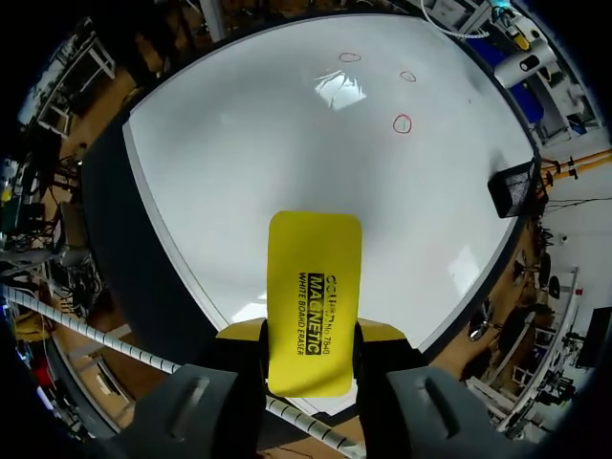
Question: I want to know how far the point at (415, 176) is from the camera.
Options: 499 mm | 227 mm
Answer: 227 mm

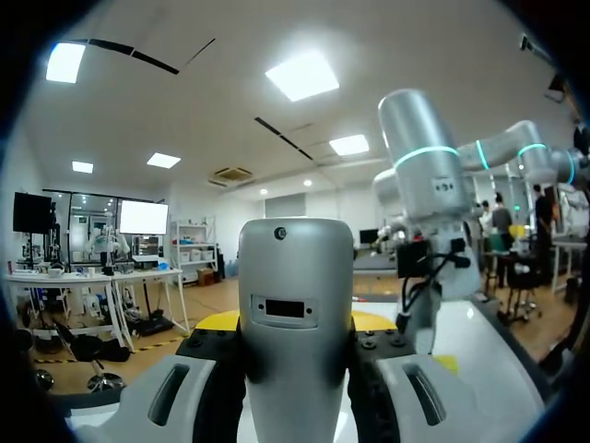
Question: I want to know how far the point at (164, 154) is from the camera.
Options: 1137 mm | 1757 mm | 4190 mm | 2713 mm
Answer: 2713 mm

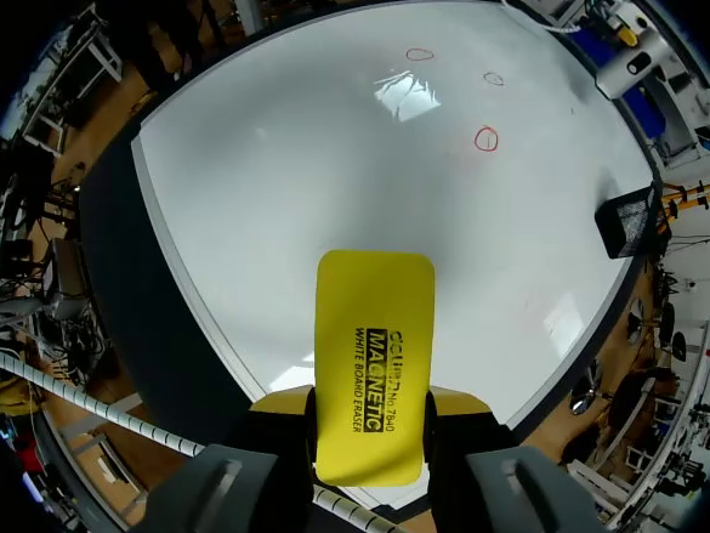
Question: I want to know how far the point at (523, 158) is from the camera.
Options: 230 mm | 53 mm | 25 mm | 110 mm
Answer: 230 mm

